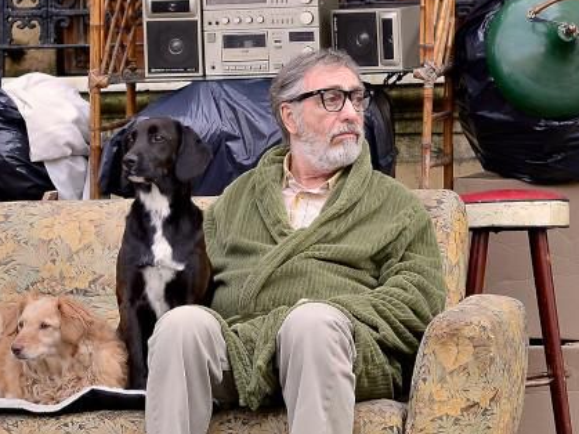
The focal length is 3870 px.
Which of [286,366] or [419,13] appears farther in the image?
[419,13]

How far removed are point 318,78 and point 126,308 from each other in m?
0.82

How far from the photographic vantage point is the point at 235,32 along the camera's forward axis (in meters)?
12.8

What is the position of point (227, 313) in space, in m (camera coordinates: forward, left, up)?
(10.25, 0.16, -0.25)

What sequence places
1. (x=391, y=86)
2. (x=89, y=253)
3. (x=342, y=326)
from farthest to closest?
(x=391, y=86) > (x=89, y=253) > (x=342, y=326)

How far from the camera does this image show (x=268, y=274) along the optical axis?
33.2 ft

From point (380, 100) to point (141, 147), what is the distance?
274 cm

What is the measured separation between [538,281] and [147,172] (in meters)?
1.44

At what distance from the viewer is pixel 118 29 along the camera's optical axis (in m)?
13.9

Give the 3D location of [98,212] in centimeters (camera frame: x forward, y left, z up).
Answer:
(1141, 56, 1)

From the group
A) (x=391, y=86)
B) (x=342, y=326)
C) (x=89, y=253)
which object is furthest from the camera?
(x=391, y=86)

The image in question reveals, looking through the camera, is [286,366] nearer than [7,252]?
Yes

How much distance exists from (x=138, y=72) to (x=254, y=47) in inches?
33.7

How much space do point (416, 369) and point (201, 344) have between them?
0.53 metres

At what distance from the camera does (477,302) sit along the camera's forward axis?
9.75 meters

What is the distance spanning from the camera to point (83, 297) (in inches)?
442

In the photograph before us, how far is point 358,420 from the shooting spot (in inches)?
371

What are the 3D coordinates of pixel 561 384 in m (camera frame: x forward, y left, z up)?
(11.18, -0.79, -0.48)

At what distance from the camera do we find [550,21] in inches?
459

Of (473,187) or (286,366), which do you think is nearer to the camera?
(286,366)

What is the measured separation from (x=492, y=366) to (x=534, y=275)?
212 cm

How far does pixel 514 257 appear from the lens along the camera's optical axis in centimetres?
1204

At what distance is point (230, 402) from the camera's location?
379 inches
